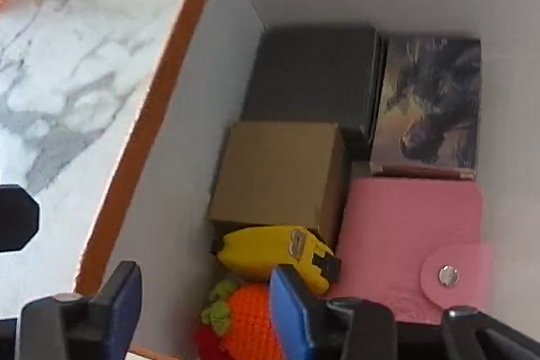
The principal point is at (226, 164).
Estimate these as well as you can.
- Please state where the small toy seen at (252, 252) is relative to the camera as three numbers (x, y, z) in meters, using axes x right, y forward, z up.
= (0.020, 0.241, -0.047)
